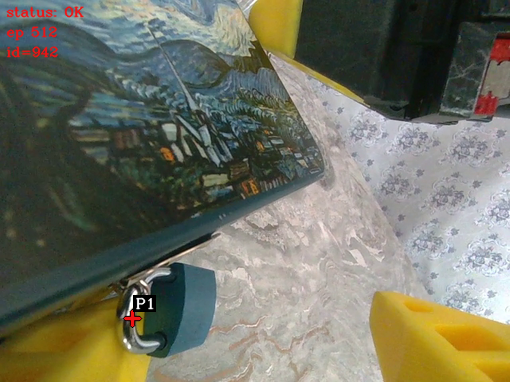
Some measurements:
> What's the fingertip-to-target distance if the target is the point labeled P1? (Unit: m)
0.038 m.
